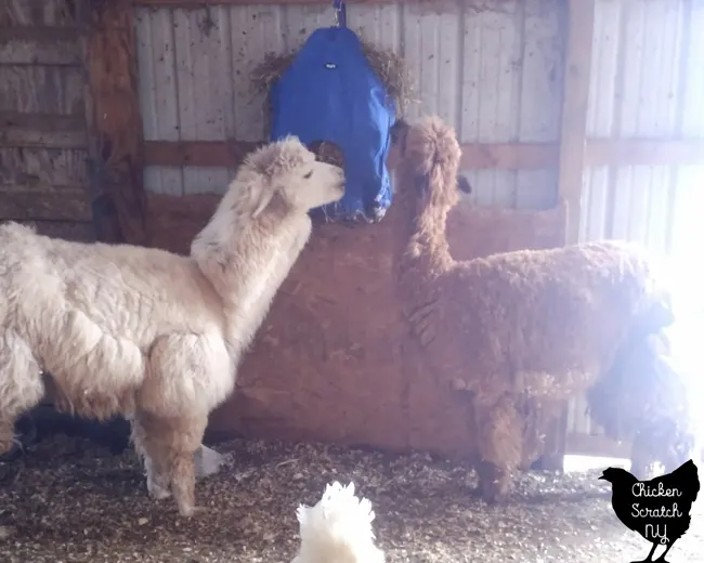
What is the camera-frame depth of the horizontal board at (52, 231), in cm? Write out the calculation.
Edge pixels: (18, 220), (92, 224)
Actual span across the line of sight ≈ 36.7 cm
Apparent span = √((92 − 18)² + (224 − 220)²) = 74 px
Focal length ≈ 740 px
Distance = focal length × actual span ÷ apparent span = 740 × 36.7 ÷ 74 = 367.0 cm
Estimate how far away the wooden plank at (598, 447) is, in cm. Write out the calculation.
Edge pixels: (566, 443), (630, 448)
Actual span across the line of sight ≈ 27.9 cm
Apparent span = √((630 − 566)² + (448 − 443)²) = 64 px
Distance = focal length × actual span ÷ apparent span = 740 × 27.9 ÷ 64 = 322.6 cm
